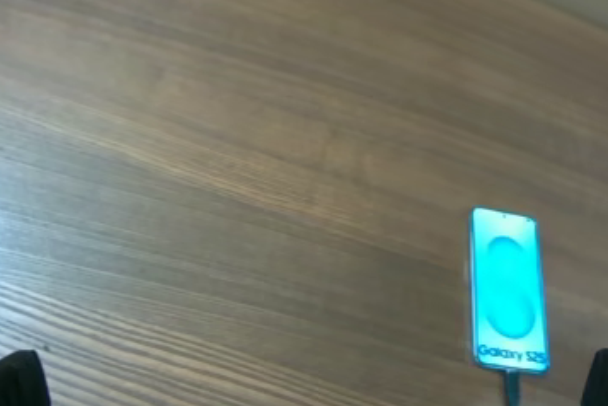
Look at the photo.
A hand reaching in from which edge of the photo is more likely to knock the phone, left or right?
right
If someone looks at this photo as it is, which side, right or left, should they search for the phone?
right
